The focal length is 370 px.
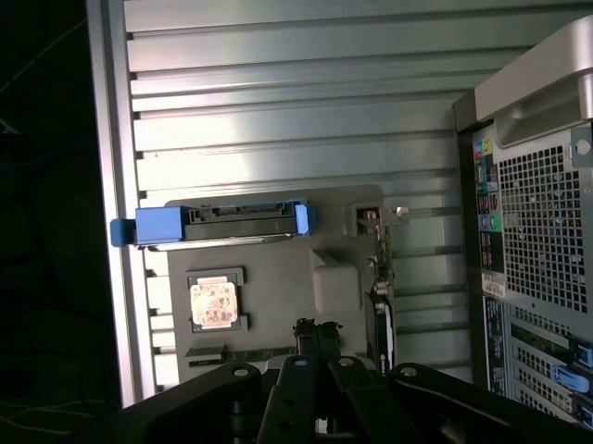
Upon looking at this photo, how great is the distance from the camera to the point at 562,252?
9.67 inches

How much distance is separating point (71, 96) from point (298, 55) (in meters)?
1.11

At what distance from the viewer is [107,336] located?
118.0 cm

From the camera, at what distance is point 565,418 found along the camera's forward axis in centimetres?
28.5

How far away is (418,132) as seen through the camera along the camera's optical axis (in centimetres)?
36.8

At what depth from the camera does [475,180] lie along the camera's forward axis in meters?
0.35

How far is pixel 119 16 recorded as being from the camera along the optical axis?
361 mm

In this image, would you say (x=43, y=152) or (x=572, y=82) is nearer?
(x=572, y=82)

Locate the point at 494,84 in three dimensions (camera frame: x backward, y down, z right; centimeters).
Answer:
(-28.3, -11.1, 15.6)

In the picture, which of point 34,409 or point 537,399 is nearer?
point 537,399

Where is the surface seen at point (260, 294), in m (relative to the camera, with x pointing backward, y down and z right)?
(-0.362, 0.068, -0.034)

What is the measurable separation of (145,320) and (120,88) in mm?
235

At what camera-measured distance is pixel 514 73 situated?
25.8cm

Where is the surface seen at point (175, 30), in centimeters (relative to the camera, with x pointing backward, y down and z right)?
(-36.3, -19.8, -12.0)

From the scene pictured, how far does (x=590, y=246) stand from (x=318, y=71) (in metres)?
0.27

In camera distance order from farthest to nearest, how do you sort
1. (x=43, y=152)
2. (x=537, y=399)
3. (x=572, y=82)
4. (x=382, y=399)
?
(x=43, y=152) → (x=537, y=399) → (x=572, y=82) → (x=382, y=399)

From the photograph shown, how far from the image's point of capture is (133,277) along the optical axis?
0.37m

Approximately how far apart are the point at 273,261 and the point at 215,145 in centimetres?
13.0

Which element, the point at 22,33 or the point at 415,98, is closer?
the point at 415,98

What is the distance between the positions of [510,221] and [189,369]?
0.31 metres

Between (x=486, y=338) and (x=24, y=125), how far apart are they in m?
1.42

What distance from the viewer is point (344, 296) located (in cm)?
22.5

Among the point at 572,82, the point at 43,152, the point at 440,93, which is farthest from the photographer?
the point at 43,152
